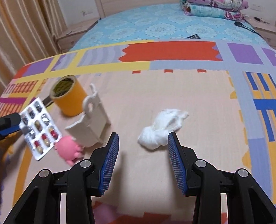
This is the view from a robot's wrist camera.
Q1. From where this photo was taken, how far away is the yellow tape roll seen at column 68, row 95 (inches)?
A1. approx. 7 inches

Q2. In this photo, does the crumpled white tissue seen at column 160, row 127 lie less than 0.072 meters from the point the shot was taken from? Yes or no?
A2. no

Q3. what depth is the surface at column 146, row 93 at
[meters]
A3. approx. 0.19 meters

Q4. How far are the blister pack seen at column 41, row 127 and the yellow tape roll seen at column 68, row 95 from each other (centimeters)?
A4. approx. 8 centimeters

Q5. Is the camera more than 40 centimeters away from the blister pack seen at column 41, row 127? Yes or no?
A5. no

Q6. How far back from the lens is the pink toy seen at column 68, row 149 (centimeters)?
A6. approx. 15 centimeters

